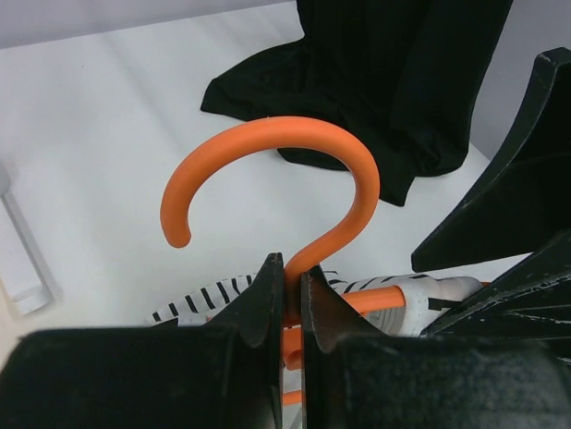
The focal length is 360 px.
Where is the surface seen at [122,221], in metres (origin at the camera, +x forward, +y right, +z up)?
(0.435, -0.196, -0.008)

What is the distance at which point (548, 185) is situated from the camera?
0.555 ft

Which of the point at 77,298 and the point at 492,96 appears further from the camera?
the point at 492,96

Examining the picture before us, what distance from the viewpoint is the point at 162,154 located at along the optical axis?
50.0 cm

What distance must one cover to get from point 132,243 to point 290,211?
0.661 ft

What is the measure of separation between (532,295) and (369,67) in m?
0.49

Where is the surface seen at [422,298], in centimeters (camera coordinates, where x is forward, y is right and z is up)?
(15.1, 5.8, -3.5)

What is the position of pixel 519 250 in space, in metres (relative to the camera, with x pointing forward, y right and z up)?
(0.192, 0.127, -0.019)

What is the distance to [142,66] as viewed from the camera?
585 millimetres

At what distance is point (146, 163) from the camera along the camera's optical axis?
487mm

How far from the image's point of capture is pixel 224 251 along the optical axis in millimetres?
440

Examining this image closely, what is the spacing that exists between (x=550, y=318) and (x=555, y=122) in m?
0.08

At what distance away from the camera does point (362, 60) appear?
1.826 ft

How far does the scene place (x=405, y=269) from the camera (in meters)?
0.48

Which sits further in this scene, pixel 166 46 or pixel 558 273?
pixel 166 46

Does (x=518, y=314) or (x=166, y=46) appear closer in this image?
(x=518, y=314)

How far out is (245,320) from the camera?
0.08 m

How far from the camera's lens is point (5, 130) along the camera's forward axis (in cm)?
47.0

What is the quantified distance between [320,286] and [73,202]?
1.392 ft

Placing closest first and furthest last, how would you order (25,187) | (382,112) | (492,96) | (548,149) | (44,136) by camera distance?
1. (548,149)
2. (25,187)
3. (44,136)
4. (382,112)
5. (492,96)

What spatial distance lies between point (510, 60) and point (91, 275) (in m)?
0.68

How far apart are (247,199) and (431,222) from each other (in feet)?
0.89

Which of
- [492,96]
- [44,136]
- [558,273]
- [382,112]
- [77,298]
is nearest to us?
[558,273]
